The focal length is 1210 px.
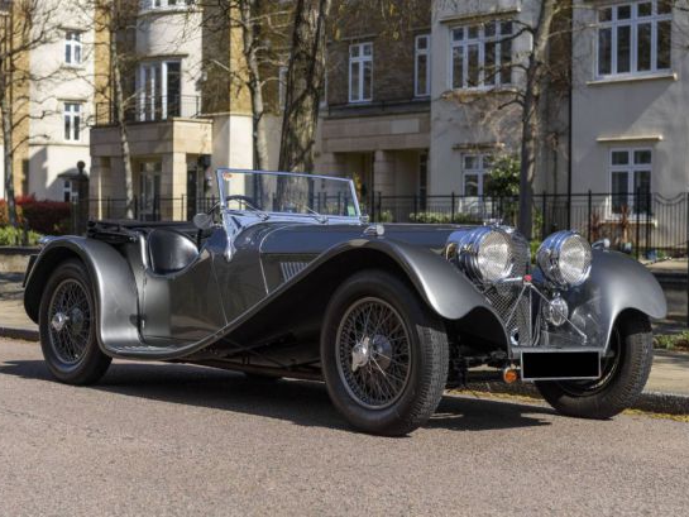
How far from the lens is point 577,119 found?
29003mm

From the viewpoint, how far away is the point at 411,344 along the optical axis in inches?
268

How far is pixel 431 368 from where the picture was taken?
6703 mm

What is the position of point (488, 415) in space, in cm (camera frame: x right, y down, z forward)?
(96, 104, 807)

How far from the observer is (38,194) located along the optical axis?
50243 millimetres

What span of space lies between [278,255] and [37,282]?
282 centimetres

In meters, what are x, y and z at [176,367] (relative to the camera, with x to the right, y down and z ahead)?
(-1.57, 1.01, 11.28)

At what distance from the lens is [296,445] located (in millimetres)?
6703

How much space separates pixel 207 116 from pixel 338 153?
5.49 metres

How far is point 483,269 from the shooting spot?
7.13 meters

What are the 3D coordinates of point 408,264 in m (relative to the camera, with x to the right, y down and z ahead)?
(0.36, 0.04, 6.78)

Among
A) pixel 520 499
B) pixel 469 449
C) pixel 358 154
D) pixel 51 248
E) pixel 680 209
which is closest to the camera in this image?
pixel 520 499

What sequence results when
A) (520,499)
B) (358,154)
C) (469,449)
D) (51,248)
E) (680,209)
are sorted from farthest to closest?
1. (358,154)
2. (680,209)
3. (51,248)
4. (469,449)
5. (520,499)

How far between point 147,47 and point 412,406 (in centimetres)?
3493

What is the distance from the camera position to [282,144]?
1628 centimetres

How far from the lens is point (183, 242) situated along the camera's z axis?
372 inches

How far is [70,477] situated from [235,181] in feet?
12.9

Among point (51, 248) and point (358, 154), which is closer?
point (51, 248)

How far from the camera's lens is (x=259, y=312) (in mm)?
7855

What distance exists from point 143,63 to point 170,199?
49.3ft

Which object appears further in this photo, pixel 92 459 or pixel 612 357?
pixel 612 357

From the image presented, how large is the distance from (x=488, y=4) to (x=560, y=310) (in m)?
24.2

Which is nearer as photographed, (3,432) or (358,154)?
(3,432)
